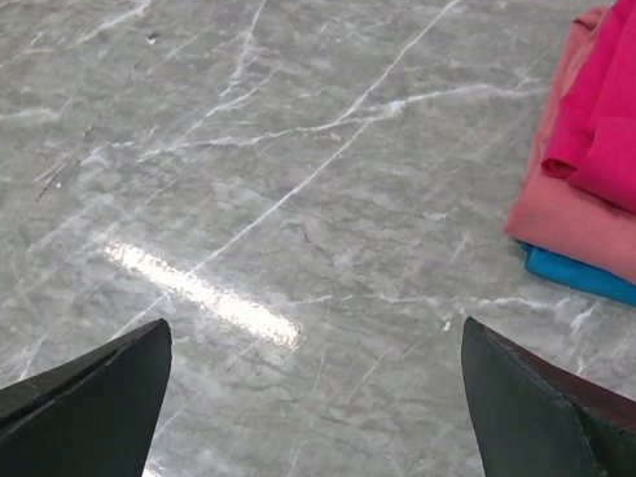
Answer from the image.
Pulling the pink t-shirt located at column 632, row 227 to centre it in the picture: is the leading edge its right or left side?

left

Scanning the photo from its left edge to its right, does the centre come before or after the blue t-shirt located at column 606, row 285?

before

